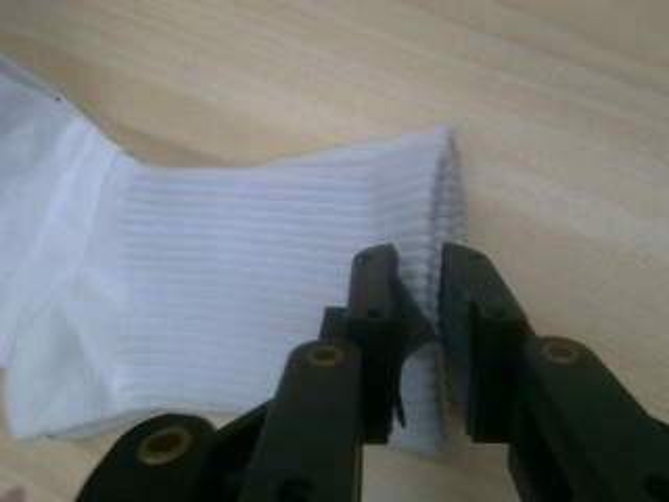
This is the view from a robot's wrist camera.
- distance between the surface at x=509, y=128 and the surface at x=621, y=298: 5.6 cm
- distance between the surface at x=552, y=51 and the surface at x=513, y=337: 9.7 cm
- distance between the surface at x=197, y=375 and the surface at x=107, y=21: 13.8 cm
